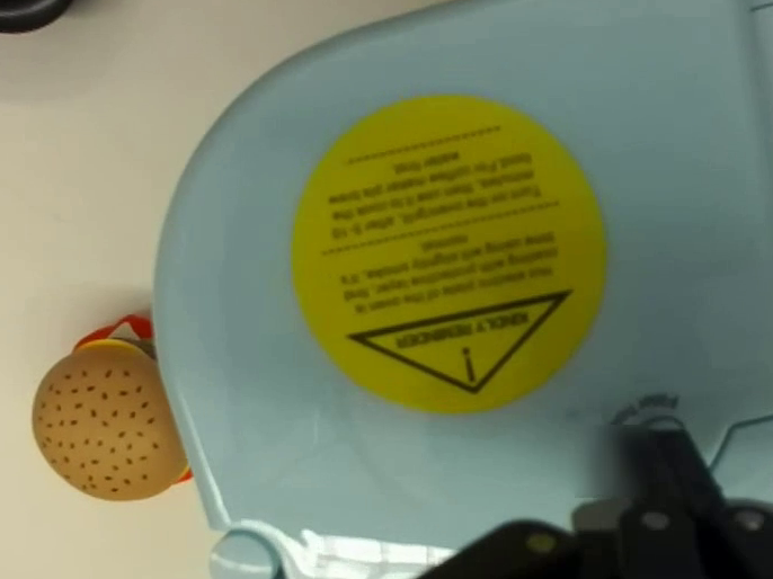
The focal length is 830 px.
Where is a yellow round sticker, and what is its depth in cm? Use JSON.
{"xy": [449, 254], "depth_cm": 16.9}
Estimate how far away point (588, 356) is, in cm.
17.2
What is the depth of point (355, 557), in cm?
18.7
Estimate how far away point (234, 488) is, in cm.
18.5
